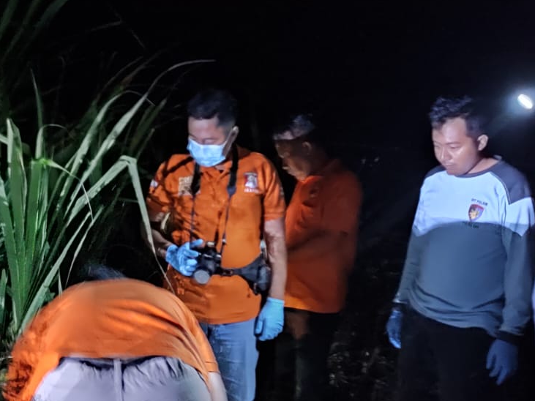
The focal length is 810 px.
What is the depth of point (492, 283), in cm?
278.2
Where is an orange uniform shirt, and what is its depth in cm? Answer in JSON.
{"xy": [104, 332], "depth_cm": 236.6}
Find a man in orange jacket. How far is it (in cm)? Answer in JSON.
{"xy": [225, 262], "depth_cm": 288.0}
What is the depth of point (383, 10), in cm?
291.9
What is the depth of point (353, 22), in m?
2.946
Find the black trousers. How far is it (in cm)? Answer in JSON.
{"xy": [301, 388], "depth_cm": 323.7}
